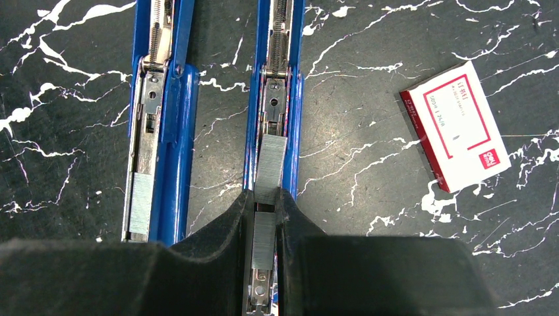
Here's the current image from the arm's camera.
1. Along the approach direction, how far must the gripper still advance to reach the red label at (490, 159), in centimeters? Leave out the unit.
2.4
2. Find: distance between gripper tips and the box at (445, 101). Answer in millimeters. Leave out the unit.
116
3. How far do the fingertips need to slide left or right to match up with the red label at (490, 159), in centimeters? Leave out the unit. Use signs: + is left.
-13.3
